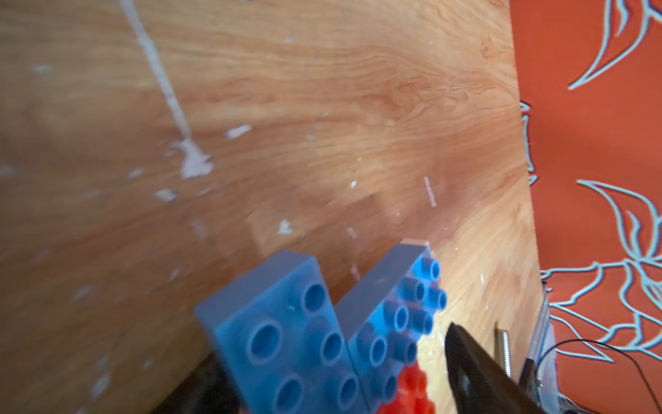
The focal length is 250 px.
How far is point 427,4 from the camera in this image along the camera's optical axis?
0.209 meters

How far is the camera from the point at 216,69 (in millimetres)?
95

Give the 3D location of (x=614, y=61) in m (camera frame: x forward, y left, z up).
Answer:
(0.372, -0.451, 0.217)

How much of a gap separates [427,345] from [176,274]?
0.179m

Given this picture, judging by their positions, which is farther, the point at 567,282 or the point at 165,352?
the point at 567,282

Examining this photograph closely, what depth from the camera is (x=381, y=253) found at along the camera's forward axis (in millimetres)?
156

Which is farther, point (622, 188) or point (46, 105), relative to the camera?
point (622, 188)

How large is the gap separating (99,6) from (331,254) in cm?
11.9

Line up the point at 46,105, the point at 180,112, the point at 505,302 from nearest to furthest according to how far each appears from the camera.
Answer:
the point at 46,105 < the point at 180,112 < the point at 505,302

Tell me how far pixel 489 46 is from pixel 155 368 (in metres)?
0.437

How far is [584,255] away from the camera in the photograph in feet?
1.507

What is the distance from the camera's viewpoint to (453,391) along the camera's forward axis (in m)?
0.088

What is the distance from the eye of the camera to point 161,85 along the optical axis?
0.083 metres

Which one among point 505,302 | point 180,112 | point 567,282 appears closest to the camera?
point 180,112

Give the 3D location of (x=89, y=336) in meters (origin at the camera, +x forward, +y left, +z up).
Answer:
(0.071, 0.067, -0.034)

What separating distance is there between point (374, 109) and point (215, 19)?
0.096 meters

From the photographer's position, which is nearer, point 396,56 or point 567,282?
point 396,56

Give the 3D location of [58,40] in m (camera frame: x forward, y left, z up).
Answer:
(0.068, 0.075, 0.043)

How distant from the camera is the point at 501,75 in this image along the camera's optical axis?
0.349 meters

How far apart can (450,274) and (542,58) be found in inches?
18.38

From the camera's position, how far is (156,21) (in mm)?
83

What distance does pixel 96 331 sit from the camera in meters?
0.072
